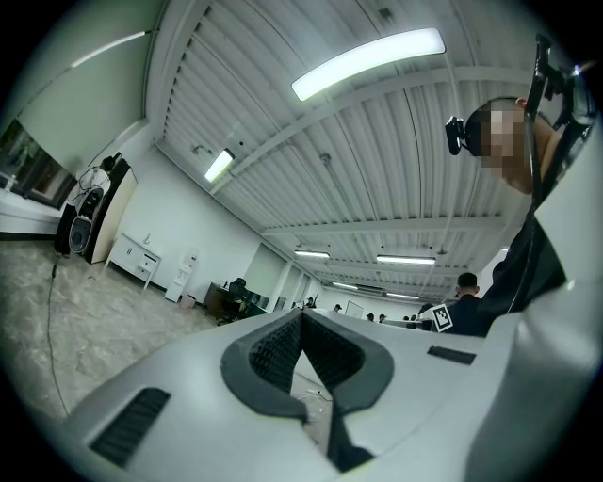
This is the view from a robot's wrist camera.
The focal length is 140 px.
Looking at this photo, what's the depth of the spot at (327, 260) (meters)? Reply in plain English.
4.93 meters from the camera.

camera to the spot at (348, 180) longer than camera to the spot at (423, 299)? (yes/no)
no

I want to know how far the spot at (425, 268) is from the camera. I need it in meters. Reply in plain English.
About 3.05 meters from the camera.

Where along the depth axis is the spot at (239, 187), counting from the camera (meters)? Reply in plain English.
I'd say 3.10 meters.

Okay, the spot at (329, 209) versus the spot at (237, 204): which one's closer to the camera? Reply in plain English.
Going with the spot at (329, 209).

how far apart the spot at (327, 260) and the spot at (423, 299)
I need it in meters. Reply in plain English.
4.05 meters or so.

